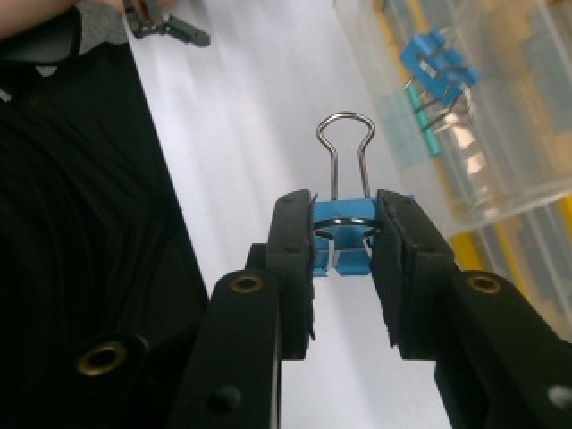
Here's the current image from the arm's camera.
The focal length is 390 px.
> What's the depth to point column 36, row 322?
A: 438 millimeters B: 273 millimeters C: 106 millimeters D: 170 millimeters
A
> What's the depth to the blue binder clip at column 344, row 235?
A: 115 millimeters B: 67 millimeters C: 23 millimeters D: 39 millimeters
A
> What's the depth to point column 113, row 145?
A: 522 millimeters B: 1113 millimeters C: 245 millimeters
A
